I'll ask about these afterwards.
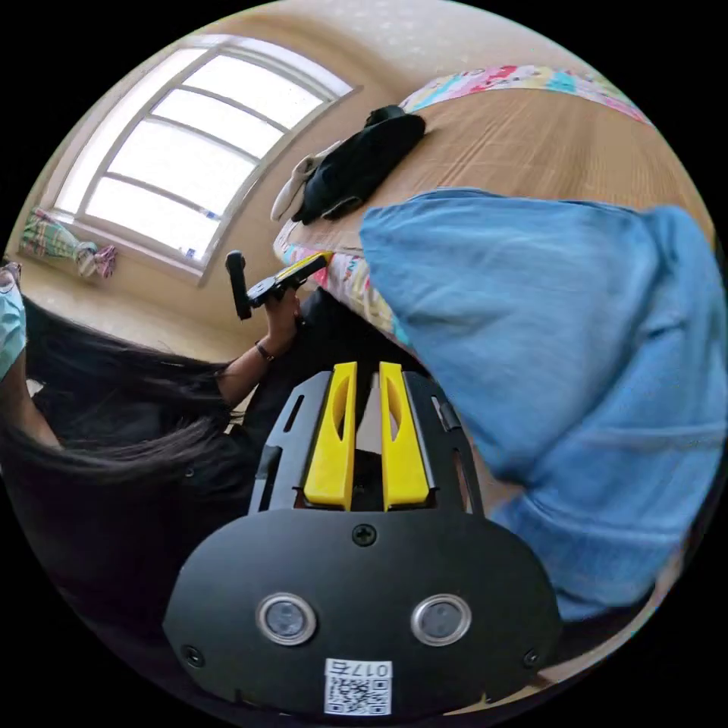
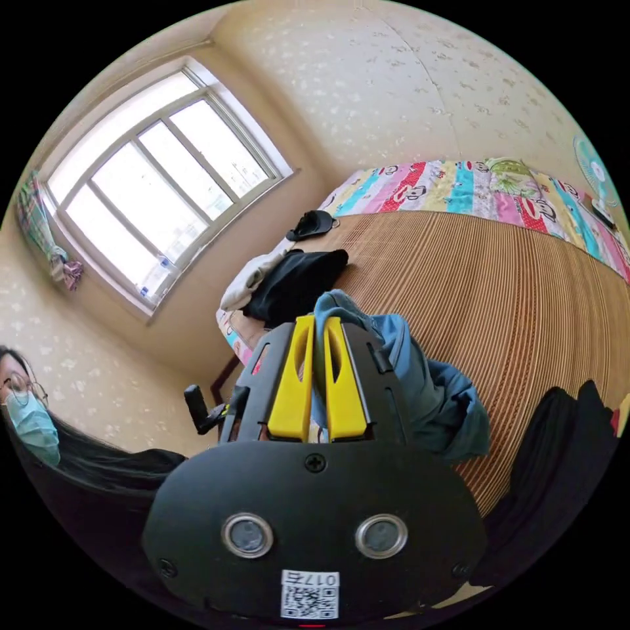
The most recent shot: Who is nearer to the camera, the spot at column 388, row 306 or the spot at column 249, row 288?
The spot at column 388, row 306.
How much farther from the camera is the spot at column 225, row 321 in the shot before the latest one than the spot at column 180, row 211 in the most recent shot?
0.34 m.
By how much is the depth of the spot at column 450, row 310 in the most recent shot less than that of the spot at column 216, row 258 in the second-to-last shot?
0.81 m.
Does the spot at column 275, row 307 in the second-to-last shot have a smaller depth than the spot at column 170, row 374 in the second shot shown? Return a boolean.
True
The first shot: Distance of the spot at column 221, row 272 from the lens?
1.33 m.
